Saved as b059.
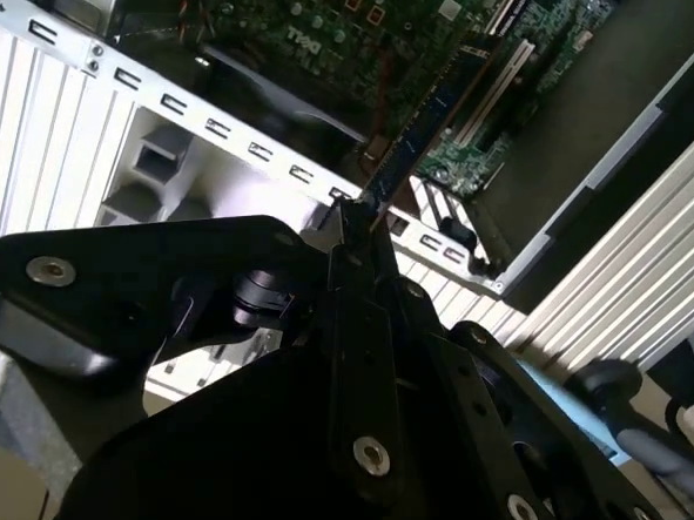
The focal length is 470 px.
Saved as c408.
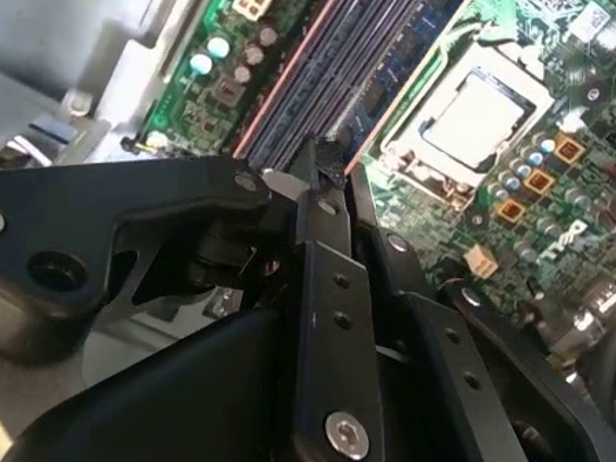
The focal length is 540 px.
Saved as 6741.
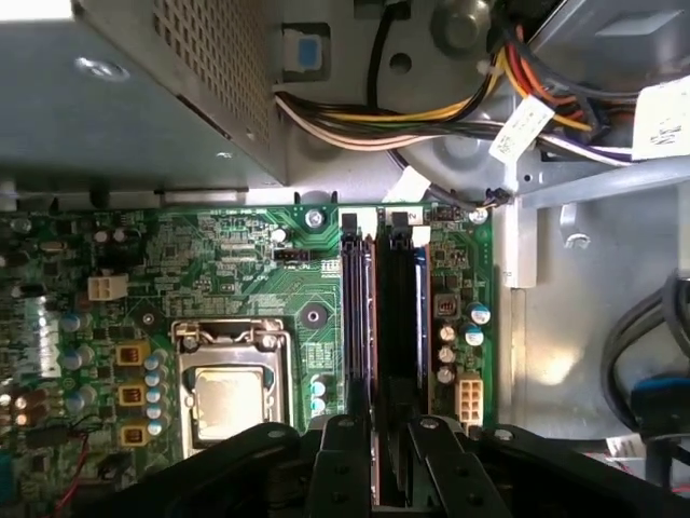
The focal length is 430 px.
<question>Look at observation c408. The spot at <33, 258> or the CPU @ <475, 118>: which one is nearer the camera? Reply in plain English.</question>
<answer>Between the spot at <33, 258> and the CPU @ <475, 118>, the lens is nearest to the spot at <33, 258>.</answer>
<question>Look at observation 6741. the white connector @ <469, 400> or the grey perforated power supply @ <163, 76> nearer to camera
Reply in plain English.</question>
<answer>For the white connector @ <469, 400> versus the grey perforated power supply @ <163, 76>, closer to the camera is the grey perforated power supply.</answer>
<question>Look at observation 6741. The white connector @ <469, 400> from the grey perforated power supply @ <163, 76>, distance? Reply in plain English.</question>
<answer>The straight-line distance between the white connector @ <469, 400> and the grey perforated power supply @ <163, 76> is 6.5 inches.</answer>
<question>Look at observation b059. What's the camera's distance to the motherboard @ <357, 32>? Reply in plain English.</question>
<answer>The range from the camera to the motherboard @ <357, 32> is 13.2 inches.</answer>
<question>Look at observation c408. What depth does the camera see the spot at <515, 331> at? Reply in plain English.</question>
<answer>In camera coordinates, the spot at <515, 331> has a depth of 4.4 inches.</answer>
